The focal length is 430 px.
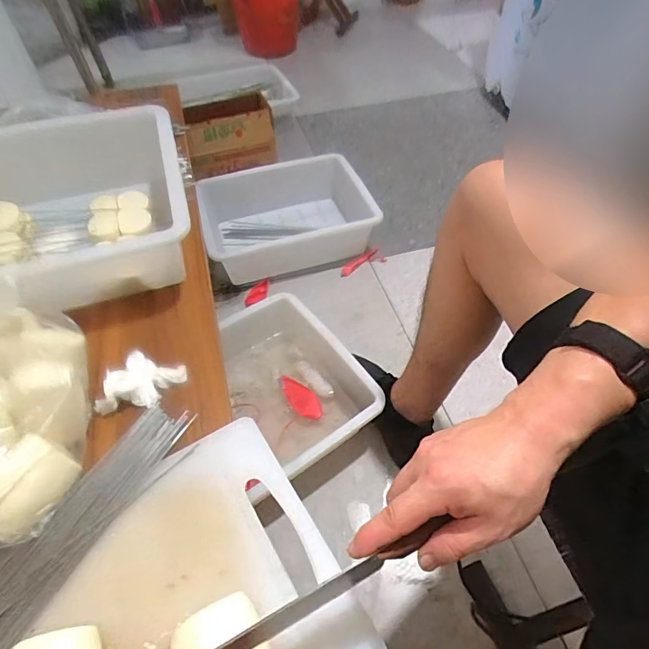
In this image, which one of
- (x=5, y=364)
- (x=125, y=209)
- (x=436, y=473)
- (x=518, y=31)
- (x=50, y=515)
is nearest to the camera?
(x=436, y=473)

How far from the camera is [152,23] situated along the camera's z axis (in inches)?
65.58

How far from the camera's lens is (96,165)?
0.792 metres

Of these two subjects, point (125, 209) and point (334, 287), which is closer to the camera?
point (125, 209)

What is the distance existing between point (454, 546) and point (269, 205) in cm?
101.5

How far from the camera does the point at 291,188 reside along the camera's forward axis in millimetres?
1162

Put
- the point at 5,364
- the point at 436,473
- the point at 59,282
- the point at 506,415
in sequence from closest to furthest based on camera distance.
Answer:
1. the point at 436,473
2. the point at 506,415
3. the point at 5,364
4. the point at 59,282

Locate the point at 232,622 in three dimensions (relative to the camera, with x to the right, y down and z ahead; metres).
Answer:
(-0.075, 0.244, 0.350)

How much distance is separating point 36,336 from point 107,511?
0.209m

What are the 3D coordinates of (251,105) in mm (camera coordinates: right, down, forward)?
(-196, -589, 1149)

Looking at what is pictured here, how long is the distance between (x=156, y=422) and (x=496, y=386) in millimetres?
632

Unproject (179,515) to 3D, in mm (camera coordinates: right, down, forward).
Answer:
(-146, 193, 430)

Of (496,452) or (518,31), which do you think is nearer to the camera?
(496,452)

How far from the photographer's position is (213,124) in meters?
1.125

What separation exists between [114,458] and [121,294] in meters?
0.255

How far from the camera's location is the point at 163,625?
1.223ft

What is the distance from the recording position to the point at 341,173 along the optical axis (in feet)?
3.869

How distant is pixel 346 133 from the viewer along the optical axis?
4.846ft

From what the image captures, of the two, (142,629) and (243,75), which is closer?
(142,629)

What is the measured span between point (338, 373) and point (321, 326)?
0.110 metres

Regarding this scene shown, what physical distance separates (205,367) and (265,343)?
32.2 centimetres

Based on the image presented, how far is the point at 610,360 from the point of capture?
0.968ft

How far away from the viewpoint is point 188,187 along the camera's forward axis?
792 mm
